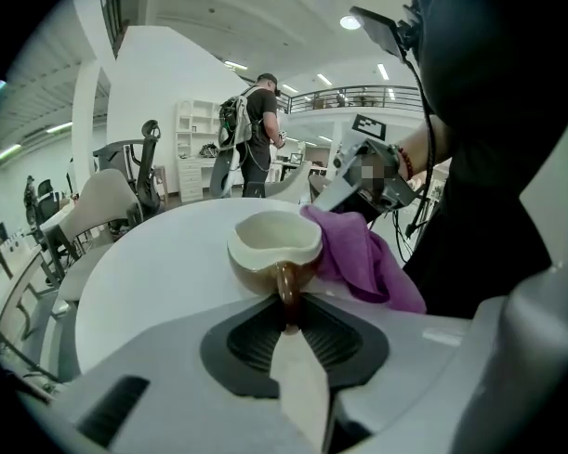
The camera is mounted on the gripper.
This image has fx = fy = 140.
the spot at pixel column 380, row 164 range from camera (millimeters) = 166
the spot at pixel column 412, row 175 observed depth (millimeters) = 179
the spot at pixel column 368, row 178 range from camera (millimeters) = 174
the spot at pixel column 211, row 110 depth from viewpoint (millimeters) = 2273
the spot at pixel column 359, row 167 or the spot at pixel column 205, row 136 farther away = spot at pixel column 205, row 136
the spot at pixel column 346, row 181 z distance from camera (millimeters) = 175
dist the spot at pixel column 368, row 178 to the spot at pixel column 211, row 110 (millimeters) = 3596
